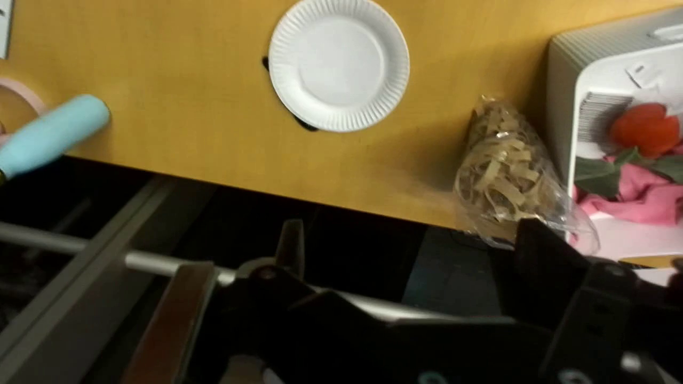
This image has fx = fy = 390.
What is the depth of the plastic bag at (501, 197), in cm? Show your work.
True span: about 13.4 cm
Edge pixels: (469, 218), (553, 166)
Apparent span = sqrt((553 - 469)^2 + (218 - 166)^2) = 99 px
Distance = focal length * true span / apparent span = 390 * 13.4 / 99 = 52.8 cm
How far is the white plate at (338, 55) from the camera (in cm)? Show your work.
True span: about 22.4 cm
Edge pixels: (269, 65), (408, 65)
Apparent span = 408 - 269 = 139 px
Distance = focal length * true span / apparent span = 390 * 22.4 / 139 = 62.8 cm
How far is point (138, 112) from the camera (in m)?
0.750
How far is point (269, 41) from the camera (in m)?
0.630
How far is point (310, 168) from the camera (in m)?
0.757
